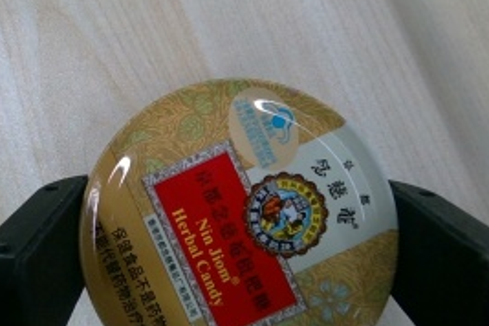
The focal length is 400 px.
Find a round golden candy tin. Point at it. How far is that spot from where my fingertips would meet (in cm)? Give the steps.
Where the fingertips would meet: at (223, 193), depth ≈ 11.2 cm
Round golden candy tin: at (239, 218), depth ≈ 7.4 cm
Ahead = object depth - fingertip depth = 7.4 - 11.2 = -3.8 cm
Right of the fingertips ≈ 0.0 cm
Down from the fingertips ≈ 0.2 cm
Total distance = √(ahead² + right² + down²) = √((-3.8)² + 0.0² + 0.2²) = 3.8 cm
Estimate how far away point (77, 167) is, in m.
0.113
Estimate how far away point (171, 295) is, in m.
0.073
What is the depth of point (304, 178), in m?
0.074
